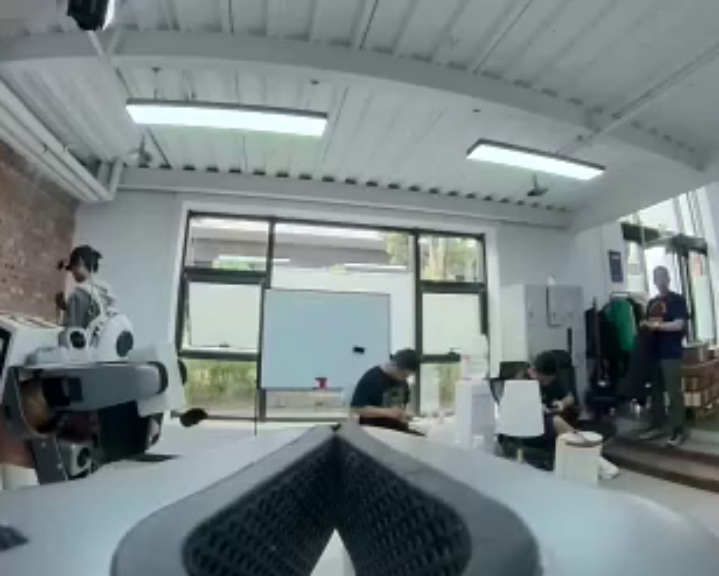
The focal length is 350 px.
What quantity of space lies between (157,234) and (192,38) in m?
2.190

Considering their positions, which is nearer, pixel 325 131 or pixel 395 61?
pixel 395 61

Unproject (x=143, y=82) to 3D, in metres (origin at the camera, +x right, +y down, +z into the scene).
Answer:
(-1.423, -1.343, 1.863)

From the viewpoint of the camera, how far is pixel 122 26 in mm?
1371

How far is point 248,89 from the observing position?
2051mm

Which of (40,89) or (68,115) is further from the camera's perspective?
(68,115)

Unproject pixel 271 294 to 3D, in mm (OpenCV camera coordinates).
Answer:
(-766, 68, 3047)

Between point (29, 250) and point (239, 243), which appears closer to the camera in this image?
point (29, 250)

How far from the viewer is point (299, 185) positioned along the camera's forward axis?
346.9 cm

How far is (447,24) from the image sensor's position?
1.550 m

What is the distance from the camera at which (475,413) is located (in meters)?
3.295

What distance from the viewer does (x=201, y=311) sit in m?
3.502

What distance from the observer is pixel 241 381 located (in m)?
3.519

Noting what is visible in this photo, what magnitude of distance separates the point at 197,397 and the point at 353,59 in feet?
11.030

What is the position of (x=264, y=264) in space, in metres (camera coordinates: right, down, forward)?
(-1.002, -0.240, 3.662)

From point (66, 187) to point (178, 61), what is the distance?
204.5 centimetres

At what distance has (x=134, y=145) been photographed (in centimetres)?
267.5

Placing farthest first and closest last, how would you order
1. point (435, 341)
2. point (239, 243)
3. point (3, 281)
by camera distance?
point (435, 341), point (239, 243), point (3, 281)

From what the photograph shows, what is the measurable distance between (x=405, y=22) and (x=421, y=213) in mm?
2540

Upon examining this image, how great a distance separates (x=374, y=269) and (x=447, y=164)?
140.9cm

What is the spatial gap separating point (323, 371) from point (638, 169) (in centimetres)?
371.3

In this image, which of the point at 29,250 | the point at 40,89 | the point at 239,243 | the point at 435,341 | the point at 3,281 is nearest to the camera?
the point at 40,89

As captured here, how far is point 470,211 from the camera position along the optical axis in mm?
3938
